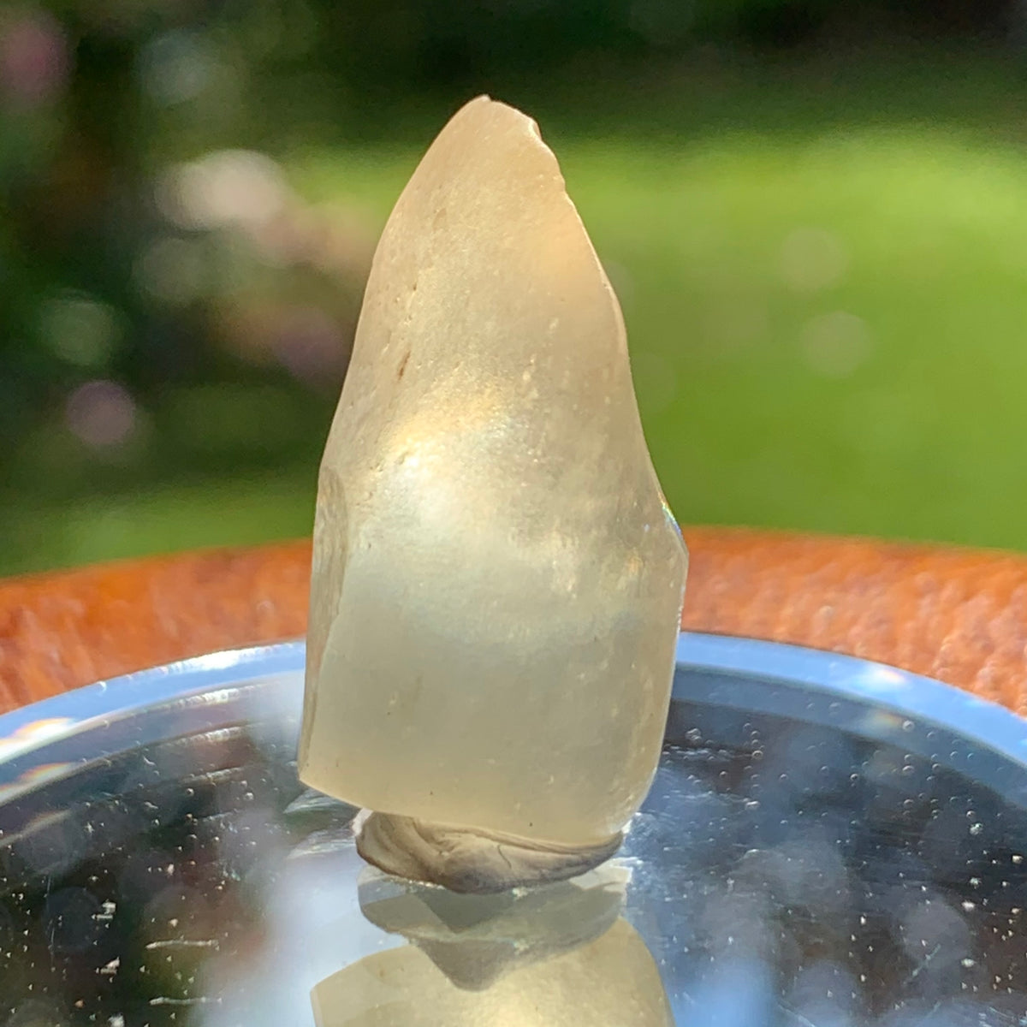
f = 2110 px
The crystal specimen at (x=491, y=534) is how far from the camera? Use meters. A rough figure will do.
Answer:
about 0.07m
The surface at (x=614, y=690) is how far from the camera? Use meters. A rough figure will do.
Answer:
about 0.07m
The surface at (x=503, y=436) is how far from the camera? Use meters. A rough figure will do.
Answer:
about 0.07m
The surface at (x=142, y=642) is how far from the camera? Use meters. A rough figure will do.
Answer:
about 0.10m
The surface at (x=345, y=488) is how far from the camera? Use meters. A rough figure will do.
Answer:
about 0.07m
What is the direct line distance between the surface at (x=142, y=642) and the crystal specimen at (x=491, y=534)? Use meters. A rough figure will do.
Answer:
about 0.03m
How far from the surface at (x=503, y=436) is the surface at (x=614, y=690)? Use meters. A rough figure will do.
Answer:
about 0.01m
